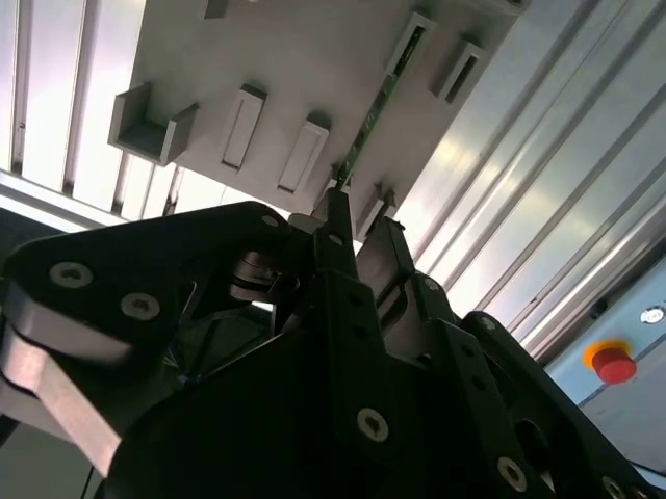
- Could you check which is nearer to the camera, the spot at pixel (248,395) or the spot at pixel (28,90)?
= spot at pixel (248,395)
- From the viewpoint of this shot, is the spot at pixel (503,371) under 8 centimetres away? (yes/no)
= No
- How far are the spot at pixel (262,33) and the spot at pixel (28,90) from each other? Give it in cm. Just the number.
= 17.6
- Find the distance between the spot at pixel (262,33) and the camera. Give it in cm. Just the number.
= 25.5
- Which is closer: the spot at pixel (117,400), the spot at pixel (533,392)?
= spot at pixel (117,400)
